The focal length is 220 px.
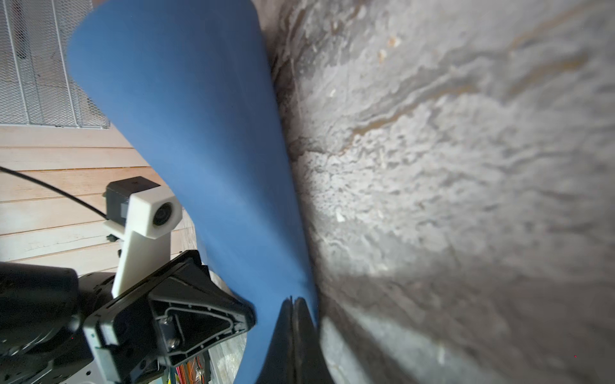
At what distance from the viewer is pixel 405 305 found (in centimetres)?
6.5

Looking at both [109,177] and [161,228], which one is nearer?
[161,228]

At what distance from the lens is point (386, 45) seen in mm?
60

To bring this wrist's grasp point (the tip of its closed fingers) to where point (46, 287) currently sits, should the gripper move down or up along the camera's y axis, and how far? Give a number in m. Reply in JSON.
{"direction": "down", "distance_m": 0.021}

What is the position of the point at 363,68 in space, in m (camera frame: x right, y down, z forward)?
(0.021, -0.036, 0.068)

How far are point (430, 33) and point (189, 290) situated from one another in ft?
0.629

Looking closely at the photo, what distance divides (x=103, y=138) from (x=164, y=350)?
0.610m

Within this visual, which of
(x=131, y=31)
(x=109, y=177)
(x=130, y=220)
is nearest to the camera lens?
(x=131, y=31)

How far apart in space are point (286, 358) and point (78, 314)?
23.4 centimetres

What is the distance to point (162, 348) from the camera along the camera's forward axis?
0.551 ft

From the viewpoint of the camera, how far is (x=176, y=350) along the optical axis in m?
0.167

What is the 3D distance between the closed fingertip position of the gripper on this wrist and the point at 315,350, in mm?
31

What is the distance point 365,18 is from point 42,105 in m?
0.682

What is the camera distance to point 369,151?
0.225 feet

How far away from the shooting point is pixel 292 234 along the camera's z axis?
0.312ft

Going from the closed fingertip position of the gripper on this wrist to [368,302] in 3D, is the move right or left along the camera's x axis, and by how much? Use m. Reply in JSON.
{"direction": "right", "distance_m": 0.025}

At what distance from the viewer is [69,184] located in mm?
539

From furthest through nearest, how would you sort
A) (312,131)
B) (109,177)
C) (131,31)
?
(109,177), (312,131), (131,31)

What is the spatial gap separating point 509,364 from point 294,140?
93mm

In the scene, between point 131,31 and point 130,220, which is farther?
point 130,220

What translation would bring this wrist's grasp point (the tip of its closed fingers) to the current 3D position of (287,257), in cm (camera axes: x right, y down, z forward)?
(-0.5, -2.2, 0.1)

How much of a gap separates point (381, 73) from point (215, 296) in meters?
0.170

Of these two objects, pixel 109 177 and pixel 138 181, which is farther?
pixel 109 177

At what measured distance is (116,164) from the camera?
582mm

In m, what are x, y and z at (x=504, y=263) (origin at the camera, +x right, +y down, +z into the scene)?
(0.043, 0.014, 0.045)

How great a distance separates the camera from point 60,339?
194 millimetres

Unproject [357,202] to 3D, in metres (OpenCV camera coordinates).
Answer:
(0.021, 0.004, 0.075)
